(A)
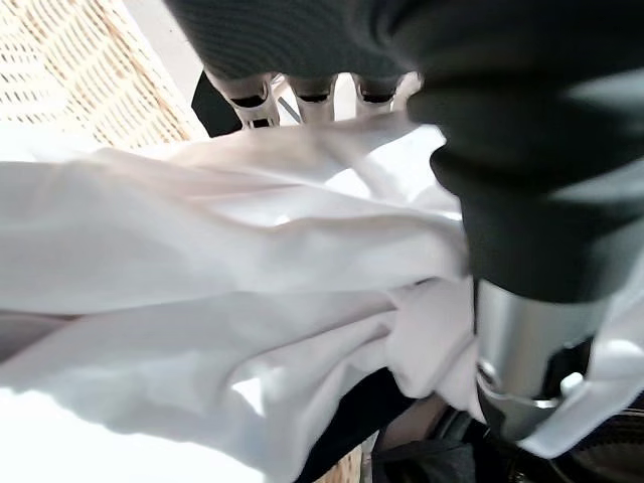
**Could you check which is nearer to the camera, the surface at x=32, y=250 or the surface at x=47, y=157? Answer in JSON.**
{"value": "surface at x=47, y=157"}

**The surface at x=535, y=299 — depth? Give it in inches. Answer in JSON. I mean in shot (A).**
{"value_in": 2.4}

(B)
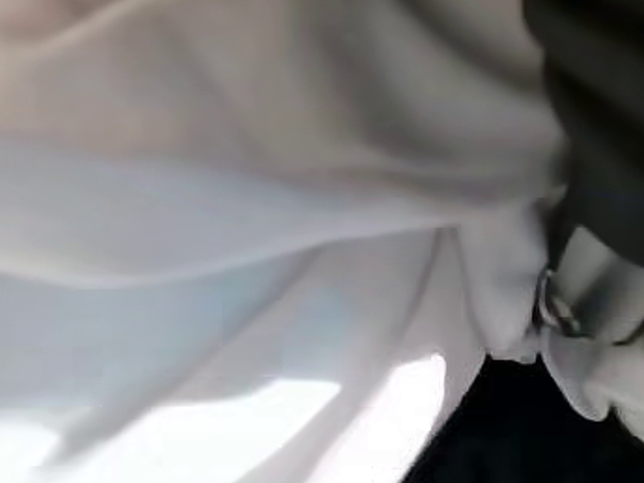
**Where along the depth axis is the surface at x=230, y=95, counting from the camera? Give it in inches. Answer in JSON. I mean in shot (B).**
{"value_in": 3.3}

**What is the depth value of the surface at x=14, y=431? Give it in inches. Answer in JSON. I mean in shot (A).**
{"value_in": 3.7}

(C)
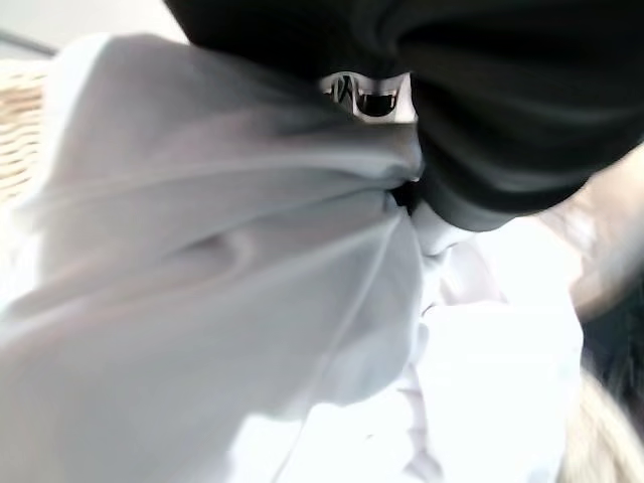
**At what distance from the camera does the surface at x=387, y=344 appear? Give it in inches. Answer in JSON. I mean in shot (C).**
{"value_in": 3.9}

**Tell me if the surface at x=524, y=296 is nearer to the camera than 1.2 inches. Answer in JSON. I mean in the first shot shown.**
{"value": false}

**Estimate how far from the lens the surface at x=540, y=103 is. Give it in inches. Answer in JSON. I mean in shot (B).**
{"value_in": 3.1}

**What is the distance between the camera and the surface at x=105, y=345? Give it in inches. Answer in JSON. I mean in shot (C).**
{"value_in": 3.0}

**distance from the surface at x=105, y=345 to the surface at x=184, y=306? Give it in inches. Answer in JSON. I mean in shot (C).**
{"value_in": 0.8}

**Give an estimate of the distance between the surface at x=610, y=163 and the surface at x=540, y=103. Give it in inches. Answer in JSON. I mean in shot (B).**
{"value_in": 0.6}

